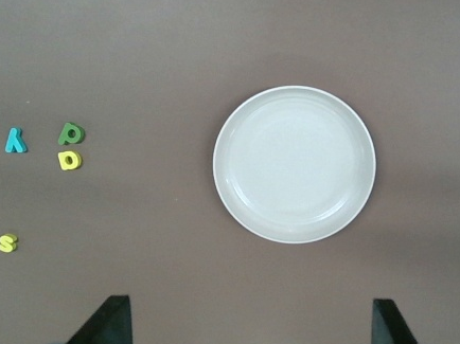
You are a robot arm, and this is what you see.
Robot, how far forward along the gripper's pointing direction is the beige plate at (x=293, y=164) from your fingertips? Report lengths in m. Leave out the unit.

0.362

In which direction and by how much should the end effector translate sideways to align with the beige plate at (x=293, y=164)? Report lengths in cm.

2.8 right

